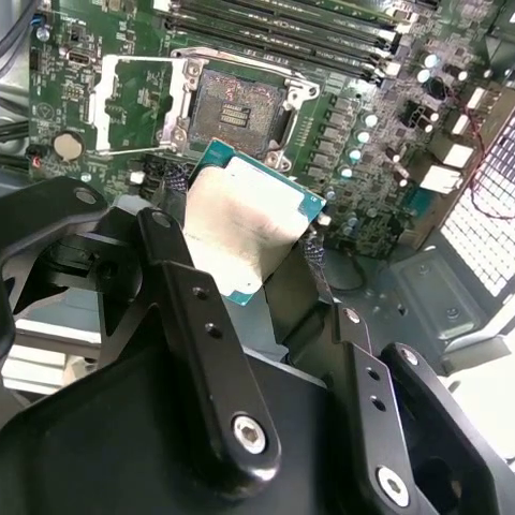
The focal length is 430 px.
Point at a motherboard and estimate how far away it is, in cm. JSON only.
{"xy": [341, 93], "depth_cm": 28.9}
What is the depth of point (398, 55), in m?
0.27
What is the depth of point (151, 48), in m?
0.28
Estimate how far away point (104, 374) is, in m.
0.07
